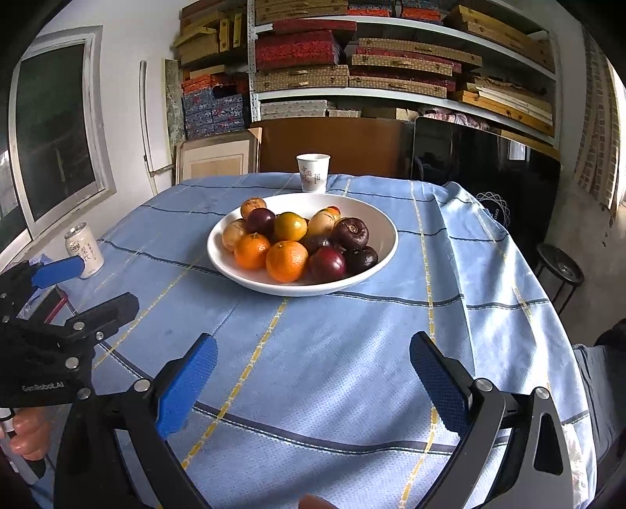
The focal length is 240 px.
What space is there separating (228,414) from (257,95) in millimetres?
1534

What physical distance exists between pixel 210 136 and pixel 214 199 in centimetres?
117.2

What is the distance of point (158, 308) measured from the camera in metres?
0.251

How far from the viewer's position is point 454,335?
0.671 feet

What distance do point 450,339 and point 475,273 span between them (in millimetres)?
140

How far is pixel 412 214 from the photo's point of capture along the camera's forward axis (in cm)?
44.2

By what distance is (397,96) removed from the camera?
996 mm

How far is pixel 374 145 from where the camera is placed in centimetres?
116.6

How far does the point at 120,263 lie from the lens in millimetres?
332

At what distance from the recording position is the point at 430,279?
28.4cm

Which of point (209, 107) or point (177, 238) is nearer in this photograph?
point (177, 238)

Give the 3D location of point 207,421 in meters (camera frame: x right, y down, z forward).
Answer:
(-0.086, 0.124, 0.150)

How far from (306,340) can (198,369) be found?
143 mm

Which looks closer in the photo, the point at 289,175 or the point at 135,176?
the point at 289,175

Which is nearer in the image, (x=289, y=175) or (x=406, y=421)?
(x=406, y=421)

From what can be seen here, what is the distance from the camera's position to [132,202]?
1.173 metres

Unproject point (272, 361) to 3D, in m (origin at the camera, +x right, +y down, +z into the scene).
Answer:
(-0.037, 0.084, 0.202)

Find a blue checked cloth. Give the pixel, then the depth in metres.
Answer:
[333,372], 0.192 metres
